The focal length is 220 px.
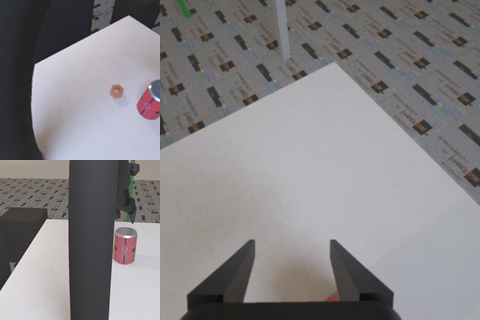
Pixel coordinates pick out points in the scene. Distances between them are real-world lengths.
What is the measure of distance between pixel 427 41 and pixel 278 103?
1749 millimetres

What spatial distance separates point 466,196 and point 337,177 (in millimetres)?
166

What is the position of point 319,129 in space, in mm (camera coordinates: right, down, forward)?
(-1, -46, 332)

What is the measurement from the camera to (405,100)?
1.428 metres

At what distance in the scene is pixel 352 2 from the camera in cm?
185.0

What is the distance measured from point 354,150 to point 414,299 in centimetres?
18.7

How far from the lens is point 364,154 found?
31.7 centimetres

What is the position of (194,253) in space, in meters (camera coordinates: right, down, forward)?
(-0.151, 0.112, 0.252)

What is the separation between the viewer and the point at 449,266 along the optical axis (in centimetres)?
26.2

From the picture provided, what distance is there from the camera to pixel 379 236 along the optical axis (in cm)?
27.1

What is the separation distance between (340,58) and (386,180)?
1.475m

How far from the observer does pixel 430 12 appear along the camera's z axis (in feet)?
5.947

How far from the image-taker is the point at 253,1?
183.0cm

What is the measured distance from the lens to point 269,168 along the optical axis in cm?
30.2

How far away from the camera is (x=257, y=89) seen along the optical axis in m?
1.428

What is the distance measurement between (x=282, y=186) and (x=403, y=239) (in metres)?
0.162

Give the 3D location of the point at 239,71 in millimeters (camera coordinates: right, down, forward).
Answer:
(-562, -617, 1491)

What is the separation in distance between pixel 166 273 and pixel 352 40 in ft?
5.875
